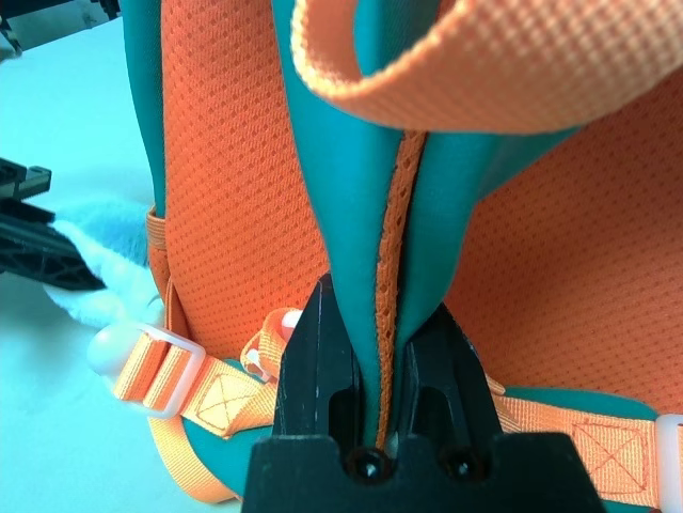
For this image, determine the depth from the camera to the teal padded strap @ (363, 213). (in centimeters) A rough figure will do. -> approximately 7 cm
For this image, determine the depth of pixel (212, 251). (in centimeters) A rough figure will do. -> approximately 14 cm
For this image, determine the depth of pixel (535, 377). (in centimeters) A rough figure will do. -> approximately 13 cm
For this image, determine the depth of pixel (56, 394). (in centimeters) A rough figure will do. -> approximately 23 cm
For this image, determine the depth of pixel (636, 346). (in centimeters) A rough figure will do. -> approximately 12 cm
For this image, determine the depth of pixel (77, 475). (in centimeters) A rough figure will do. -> approximately 20 cm
